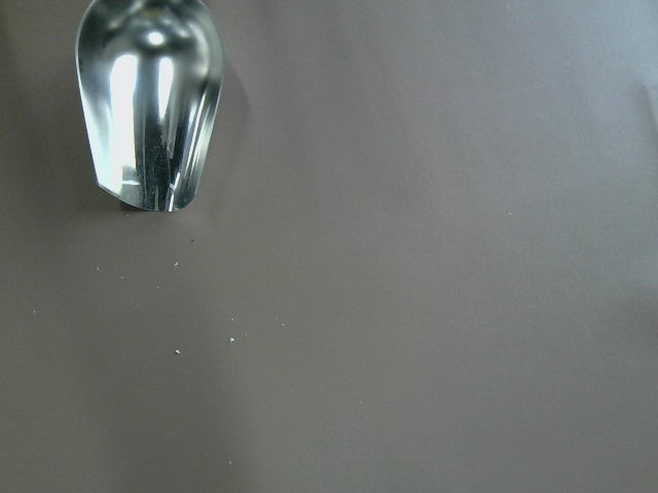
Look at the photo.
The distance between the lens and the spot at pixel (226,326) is 34cm.
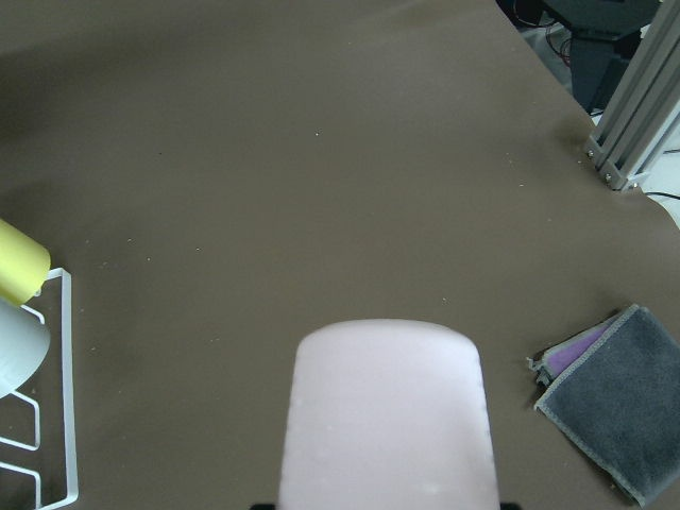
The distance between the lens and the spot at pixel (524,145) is 55cm.
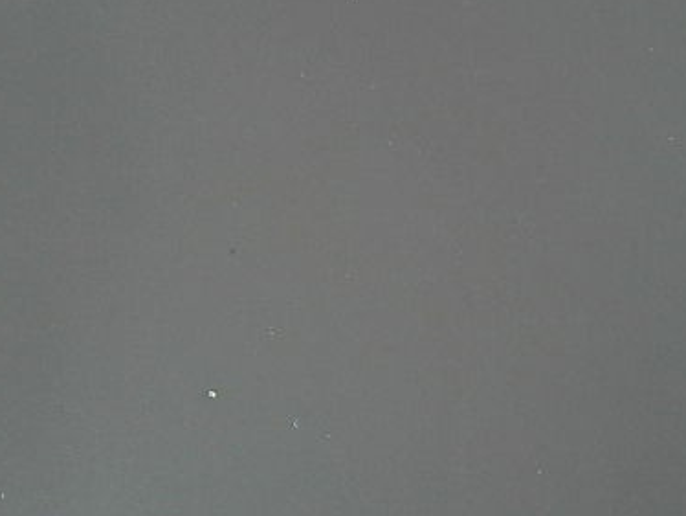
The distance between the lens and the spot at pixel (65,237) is 38cm.
